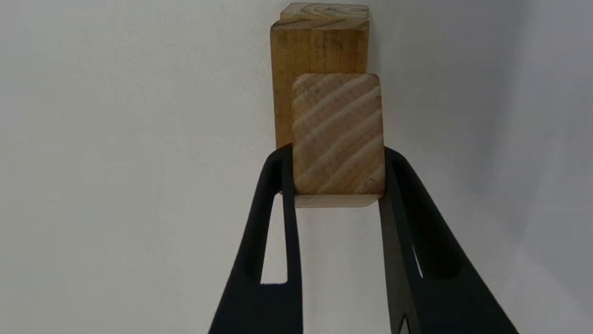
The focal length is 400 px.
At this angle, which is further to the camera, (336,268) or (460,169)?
(336,268)

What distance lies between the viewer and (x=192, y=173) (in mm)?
199

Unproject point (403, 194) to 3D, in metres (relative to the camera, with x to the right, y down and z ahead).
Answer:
(0.027, 0.007, 0.100)

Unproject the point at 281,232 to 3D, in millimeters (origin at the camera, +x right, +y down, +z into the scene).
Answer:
(-8, 34, 209)

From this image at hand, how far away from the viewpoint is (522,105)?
15.9 centimetres

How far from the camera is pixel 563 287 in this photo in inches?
7.96

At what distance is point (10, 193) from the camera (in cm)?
22.2

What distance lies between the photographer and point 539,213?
183mm

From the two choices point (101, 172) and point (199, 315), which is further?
point (199, 315)

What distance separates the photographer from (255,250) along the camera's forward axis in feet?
0.275

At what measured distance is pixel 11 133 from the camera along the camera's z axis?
7.93 inches

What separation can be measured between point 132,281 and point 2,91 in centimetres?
12.4

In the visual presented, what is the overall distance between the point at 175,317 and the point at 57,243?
0.275ft

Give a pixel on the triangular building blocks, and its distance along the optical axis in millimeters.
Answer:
[337,127], 100 millimeters

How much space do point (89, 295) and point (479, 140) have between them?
248 millimetres

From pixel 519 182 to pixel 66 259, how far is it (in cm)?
25.4

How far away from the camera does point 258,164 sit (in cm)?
19.1
